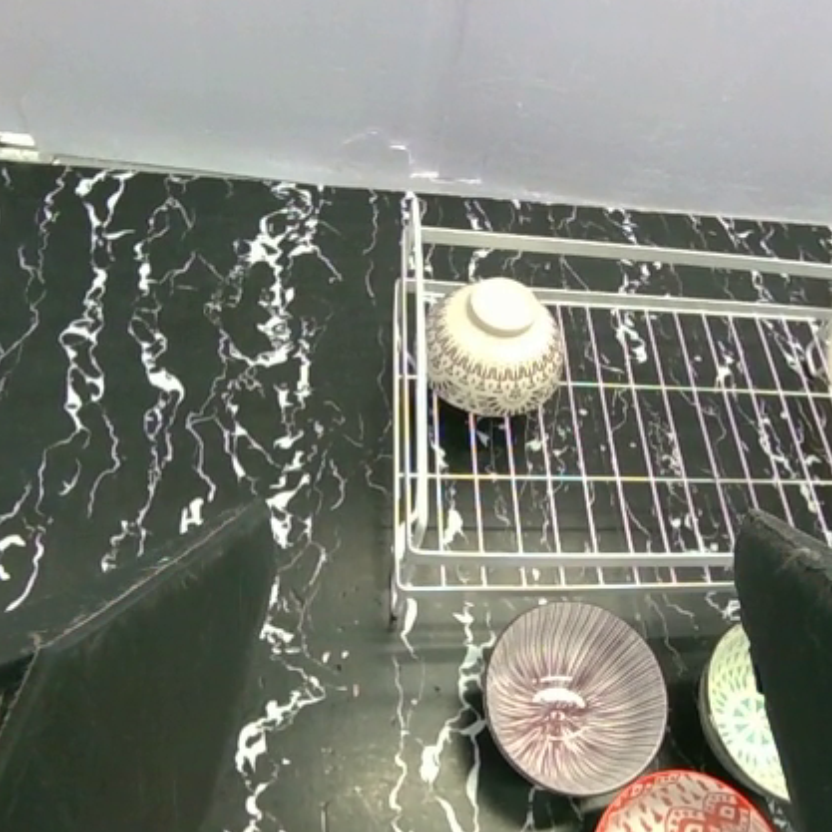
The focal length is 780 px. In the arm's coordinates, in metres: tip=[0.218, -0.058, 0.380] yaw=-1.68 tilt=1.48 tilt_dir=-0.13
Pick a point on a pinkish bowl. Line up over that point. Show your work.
Pinkish bowl: at (577, 697)
Where the gripper would land: (360, 816)
Gap right in the image ≈ 0.129 m
Gap up in the image ≈ 0.073 m
Image right, in the arm's axes = (cos(yaw), sin(yaw)) = (cos(-1.68), sin(-1.68)) = (-0.109, -0.994)
Image up, in the arm's axes = (-sin(yaw), cos(yaw)) = (0.994, -0.109)
Move = gap right × image right + gap up × image up = 0.129 × (-0.109, -0.994) + 0.073 × (0.994, -0.109) = (0.059, -0.136) m
New position = tip + move = (0.218, -0.058) + (0.059, -0.136) = (0.277, -0.194) m
Length of the move = √(0.059² + (-0.136)²) = 0.148 m
Lined up before the move (within 0.02 m)? 0.148 ≥ 0.02, so no
